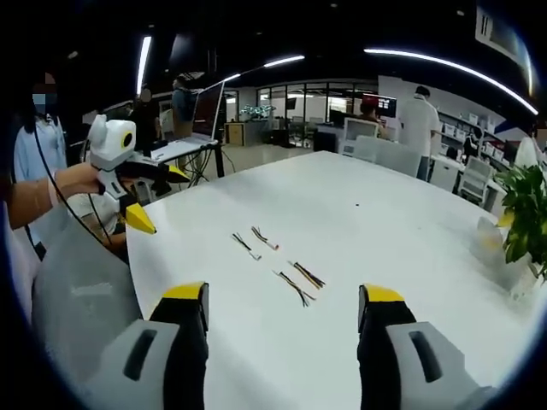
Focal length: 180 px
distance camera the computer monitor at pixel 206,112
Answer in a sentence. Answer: The camera is 65.6 centimetres from the computer monitor at pixel 206,112.
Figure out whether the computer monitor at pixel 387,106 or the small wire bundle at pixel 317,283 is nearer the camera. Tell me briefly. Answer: Should be the small wire bundle.
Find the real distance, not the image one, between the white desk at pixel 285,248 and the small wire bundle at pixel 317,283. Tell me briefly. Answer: About 10.3 centimetres, straight-line.
